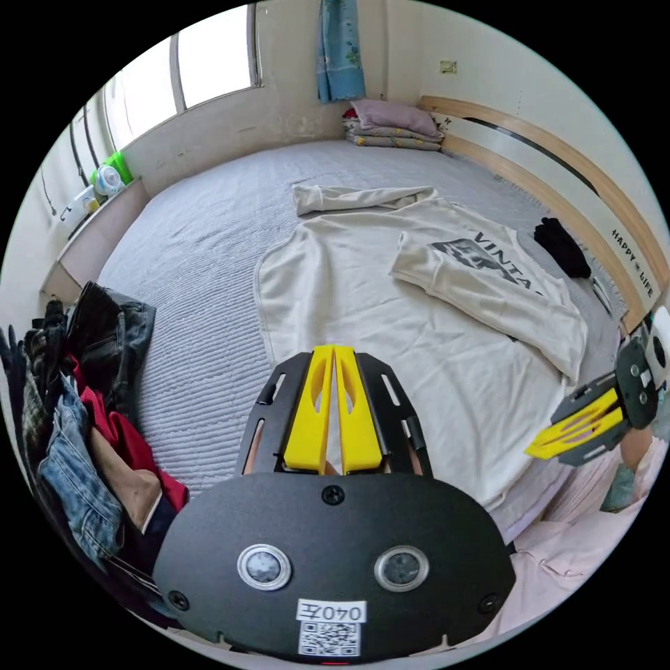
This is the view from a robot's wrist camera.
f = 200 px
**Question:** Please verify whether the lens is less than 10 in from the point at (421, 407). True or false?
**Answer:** true

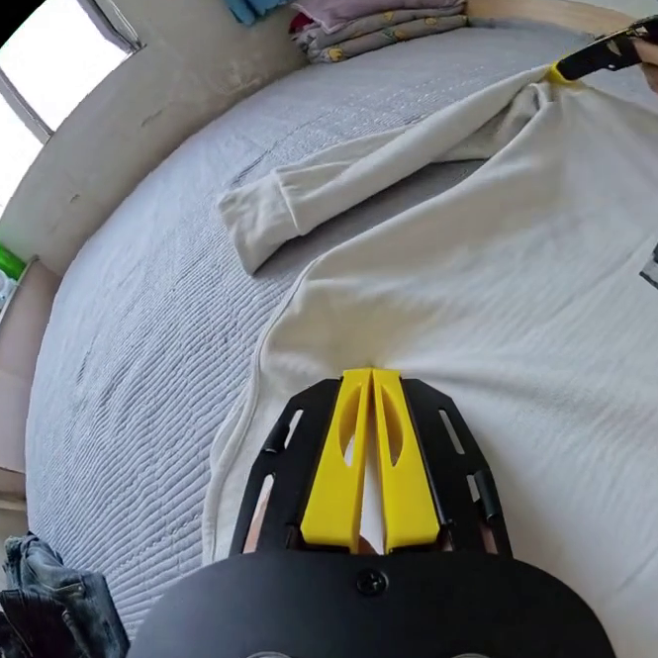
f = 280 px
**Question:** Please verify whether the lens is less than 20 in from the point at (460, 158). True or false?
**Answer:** true

